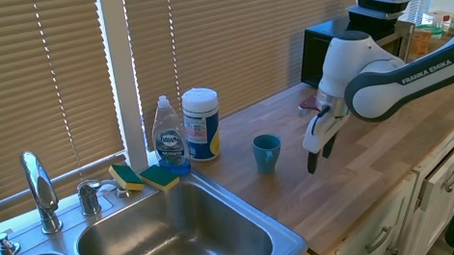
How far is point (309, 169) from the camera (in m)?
0.97
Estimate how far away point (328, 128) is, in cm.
88.4
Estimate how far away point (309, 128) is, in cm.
85.4
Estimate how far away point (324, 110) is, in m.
0.85
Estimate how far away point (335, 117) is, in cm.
88.5
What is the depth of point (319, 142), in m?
0.86
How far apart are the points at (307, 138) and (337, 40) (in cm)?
21.8
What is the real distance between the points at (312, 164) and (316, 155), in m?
0.04
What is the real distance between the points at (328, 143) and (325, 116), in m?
0.16
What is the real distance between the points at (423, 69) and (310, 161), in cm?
35.9
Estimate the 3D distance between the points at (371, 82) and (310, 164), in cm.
30.1
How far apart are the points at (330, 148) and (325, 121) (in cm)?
18.3
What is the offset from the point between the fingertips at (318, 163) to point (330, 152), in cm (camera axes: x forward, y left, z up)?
1.2, -3.3, 2.7
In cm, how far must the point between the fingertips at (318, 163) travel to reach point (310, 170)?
4.9
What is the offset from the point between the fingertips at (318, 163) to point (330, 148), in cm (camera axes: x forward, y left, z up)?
0.7, -3.2, 3.7
